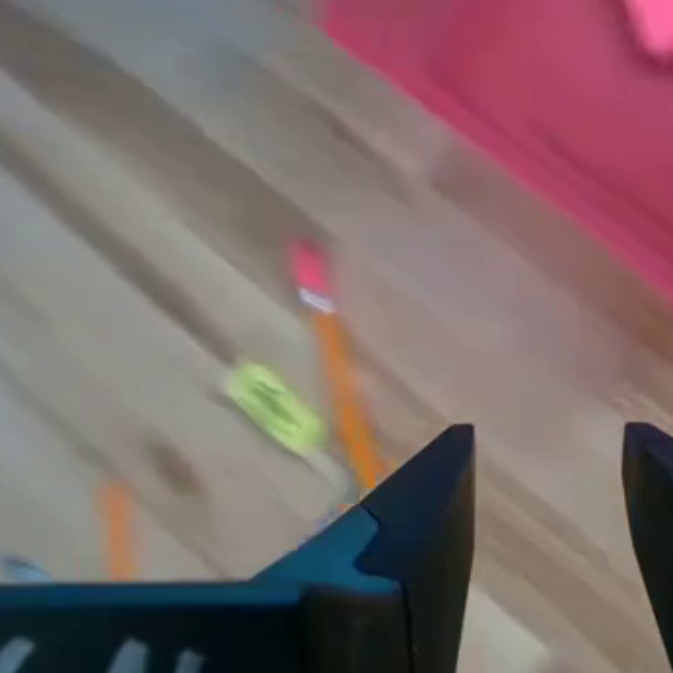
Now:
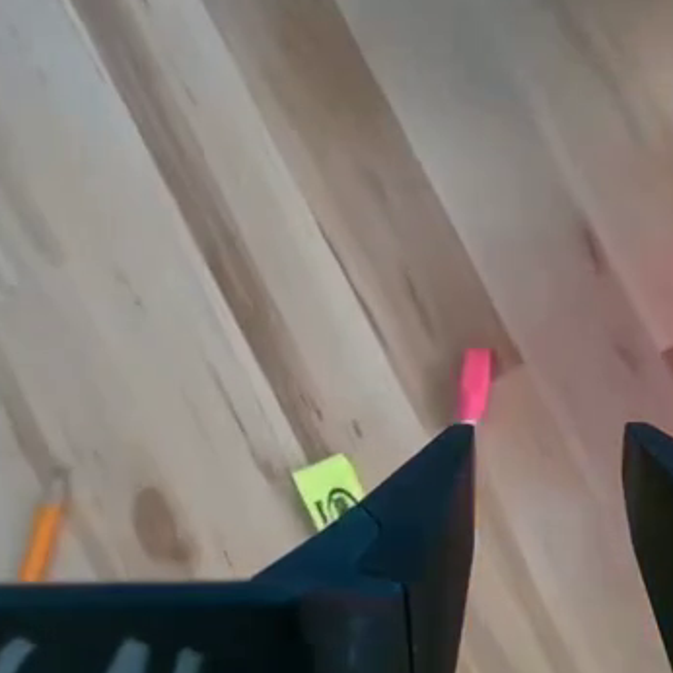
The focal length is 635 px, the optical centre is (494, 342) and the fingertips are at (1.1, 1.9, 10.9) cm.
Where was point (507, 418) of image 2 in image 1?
[354, 292]
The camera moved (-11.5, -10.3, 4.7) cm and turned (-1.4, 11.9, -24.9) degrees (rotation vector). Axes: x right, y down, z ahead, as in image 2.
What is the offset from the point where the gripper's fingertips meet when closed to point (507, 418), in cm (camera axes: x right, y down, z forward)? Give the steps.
Match in image 1: (354, 292)
Lens distortion: small
With the camera's turn undone = (354, 292) rotated by (1.4, -11.9, 24.9) degrees = (252, 185)
Parallax in x = 252 − 507 = -255 px
Pixels from centre = 252 − 494 = -242 px
Depth = (focal length × move right − pixels from centre × move ahead) / parallax = (635 × (-11.5) − (-242) × 4.7) / (-255) = (-7302.5 − (-1137.4)) / (-255) = -6165.1 / (-255) = 24.2 cm
Right of the camera = (x − centre x) × depth / focal length = (507 − 494) × 24.2 / 635 = 0.5 cm
Down from the camera = (y − centre y) × depth / focal length = (418 − 342) × 24.2 / 635 = 2.9 cm
From the fingertips = (right, down, depth) − fingertips = (0.5, 2.9, 24.2) − (1.1, 1.9, 10.9) = (-0.6, 1.0, 13.3) cm
If I closed now, would that point be between the fingertips? no
